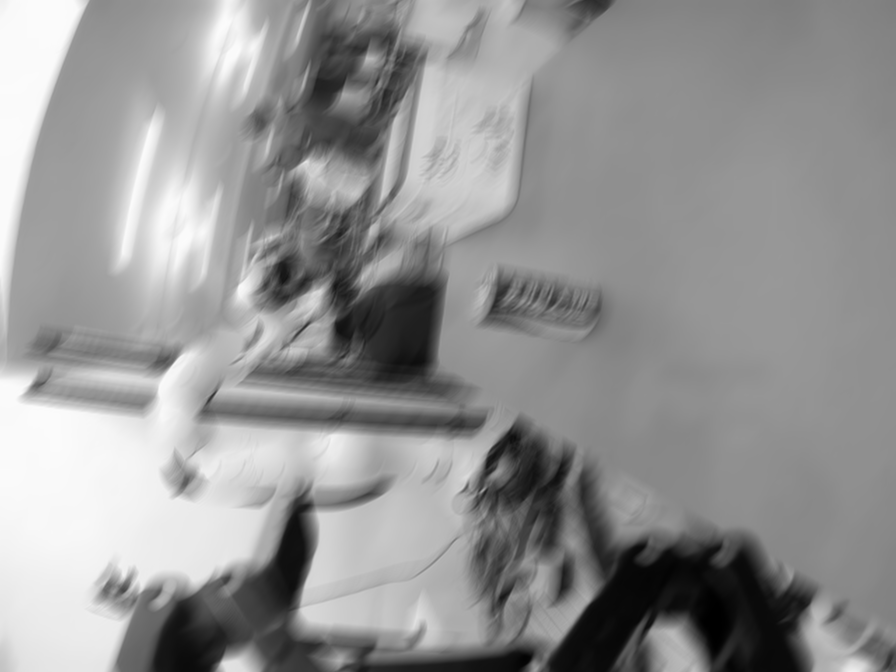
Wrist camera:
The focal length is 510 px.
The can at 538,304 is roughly 4.9 centimeters across.
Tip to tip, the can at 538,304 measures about 13.7 centimeters.
